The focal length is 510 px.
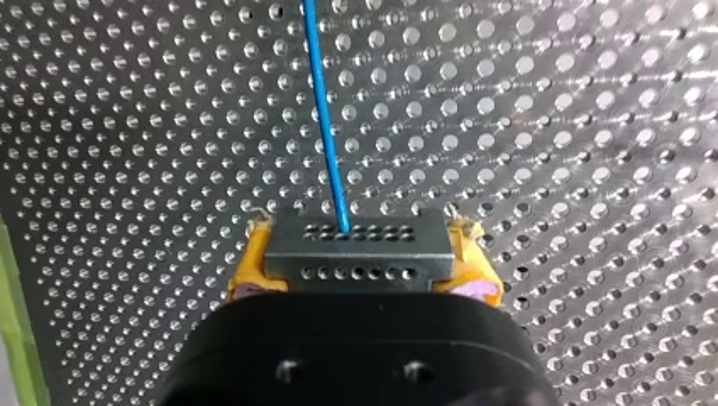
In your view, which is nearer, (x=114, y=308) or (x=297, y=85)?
(x=297, y=85)

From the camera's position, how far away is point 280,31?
304 millimetres

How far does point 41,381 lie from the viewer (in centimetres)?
47.8

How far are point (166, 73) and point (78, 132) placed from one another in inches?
3.66

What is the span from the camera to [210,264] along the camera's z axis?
375mm

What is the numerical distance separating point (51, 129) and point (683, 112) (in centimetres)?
41.1

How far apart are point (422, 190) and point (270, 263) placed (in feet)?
0.662

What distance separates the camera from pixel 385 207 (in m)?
0.320

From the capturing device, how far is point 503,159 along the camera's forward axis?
0.953 feet

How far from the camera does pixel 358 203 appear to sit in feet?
1.066

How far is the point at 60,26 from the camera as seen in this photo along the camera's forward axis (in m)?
0.350

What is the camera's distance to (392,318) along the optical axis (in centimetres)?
8.2

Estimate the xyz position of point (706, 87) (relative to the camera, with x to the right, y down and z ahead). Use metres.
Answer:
(0.171, -0.060, 0.248)

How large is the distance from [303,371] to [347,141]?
0.249 m

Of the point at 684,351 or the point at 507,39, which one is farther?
the point at 684,351

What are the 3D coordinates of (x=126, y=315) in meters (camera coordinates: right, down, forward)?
(-0.189, 0.087, 0.417)

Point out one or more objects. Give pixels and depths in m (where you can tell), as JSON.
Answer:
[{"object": "blue cable", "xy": [327, 127]}, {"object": "grey connector", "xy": [356, 251], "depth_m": 0.115}]

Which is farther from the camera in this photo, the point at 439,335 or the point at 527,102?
the point at 527,102
